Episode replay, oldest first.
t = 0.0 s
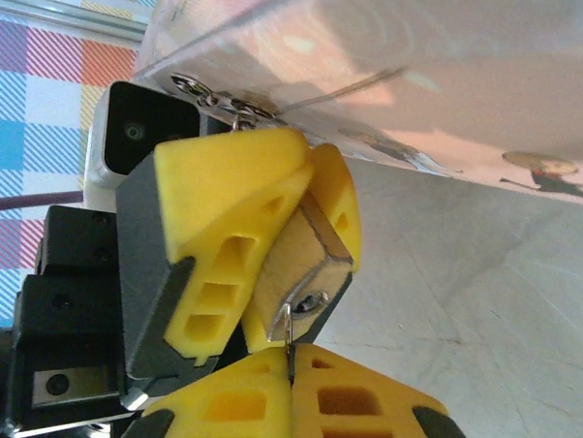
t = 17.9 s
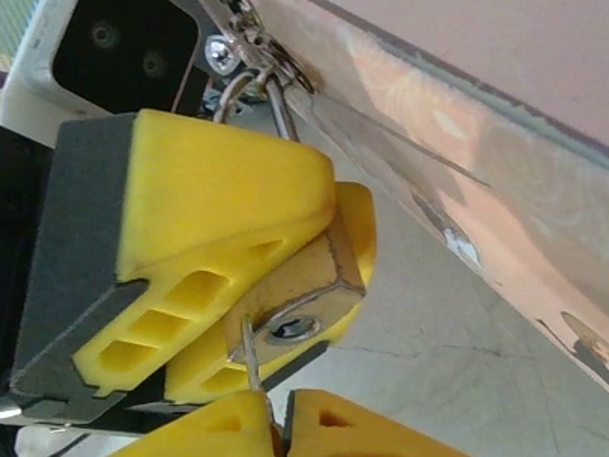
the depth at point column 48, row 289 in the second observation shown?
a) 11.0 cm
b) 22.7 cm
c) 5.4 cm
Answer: a) 11.0 cm
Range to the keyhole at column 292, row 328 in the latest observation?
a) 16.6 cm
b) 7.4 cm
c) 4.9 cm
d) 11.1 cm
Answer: d) 11.1 cm
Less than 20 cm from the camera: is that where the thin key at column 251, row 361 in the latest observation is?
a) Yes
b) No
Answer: a) Yes
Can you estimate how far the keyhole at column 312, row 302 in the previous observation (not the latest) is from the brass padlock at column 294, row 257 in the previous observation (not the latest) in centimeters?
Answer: 1.3 cm
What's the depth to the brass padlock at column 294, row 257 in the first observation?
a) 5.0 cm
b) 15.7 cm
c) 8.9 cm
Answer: c) 8.9 cm
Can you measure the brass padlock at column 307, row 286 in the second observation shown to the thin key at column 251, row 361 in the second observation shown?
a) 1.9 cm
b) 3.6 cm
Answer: a) 1.9 cm
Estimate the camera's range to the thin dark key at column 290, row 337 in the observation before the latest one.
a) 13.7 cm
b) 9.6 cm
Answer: b) 9.6 cm
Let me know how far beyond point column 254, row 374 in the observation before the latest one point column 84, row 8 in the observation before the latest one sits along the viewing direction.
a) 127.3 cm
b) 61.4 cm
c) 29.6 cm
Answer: b) 61.4 cm
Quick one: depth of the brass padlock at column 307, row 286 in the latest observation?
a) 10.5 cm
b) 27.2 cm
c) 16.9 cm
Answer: a) 10.5 cm
